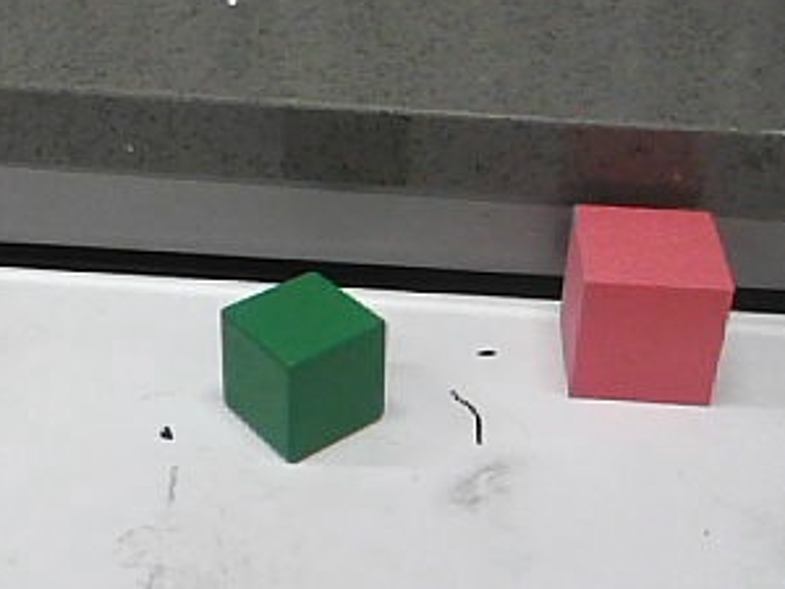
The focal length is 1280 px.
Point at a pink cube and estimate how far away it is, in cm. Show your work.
Location: (645, 291)
Edges: (641, 398), (653, 210)
Size in pixels = √((653 − 641)² + (398 − 210)²) = 188 px
True size ≈ 8.0 cm
Depth = focal length × true size ÷ size in pixels = 1280 × 8.0 ÷ 188 = 54.5 cm
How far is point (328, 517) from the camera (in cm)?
47.6
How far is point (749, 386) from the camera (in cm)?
55.1
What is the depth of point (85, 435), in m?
0.510
